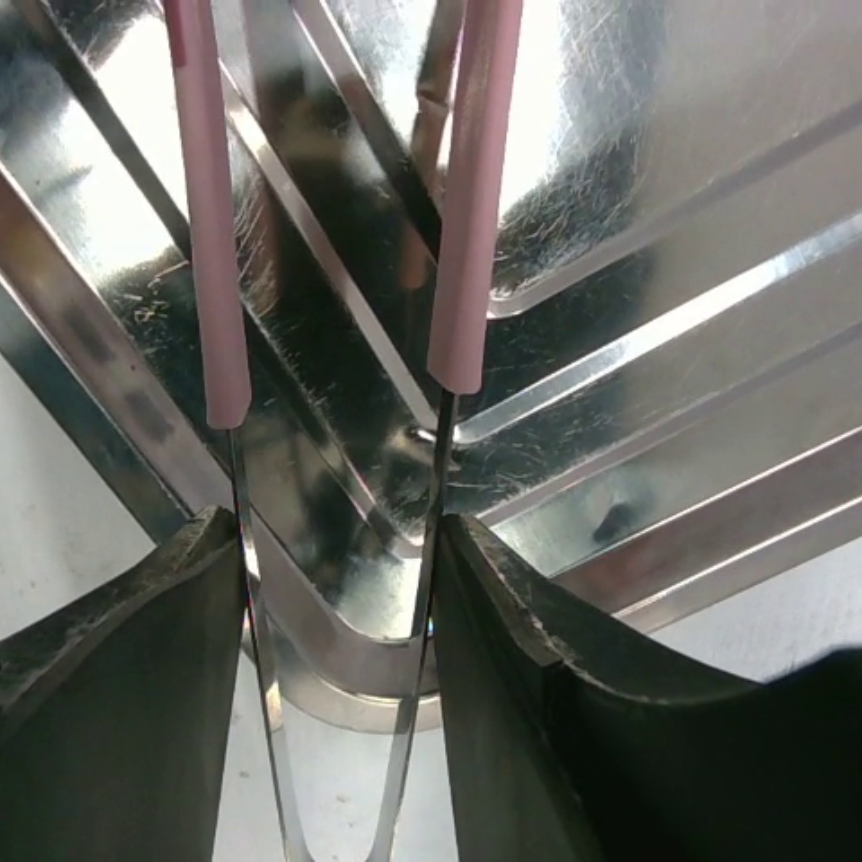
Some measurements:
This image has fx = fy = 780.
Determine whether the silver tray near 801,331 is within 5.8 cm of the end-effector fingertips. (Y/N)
N
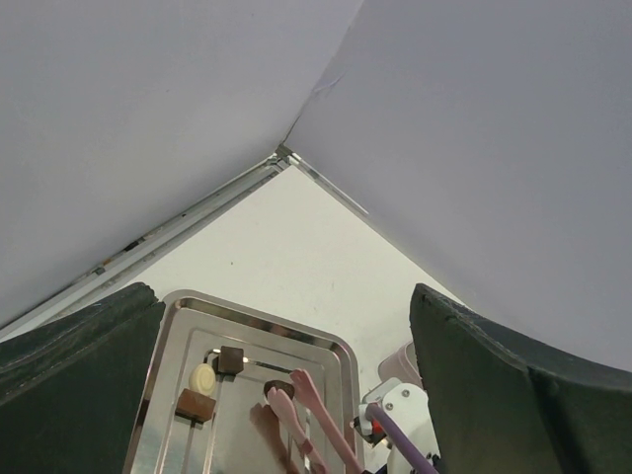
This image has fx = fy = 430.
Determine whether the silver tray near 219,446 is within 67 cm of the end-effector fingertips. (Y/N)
Y
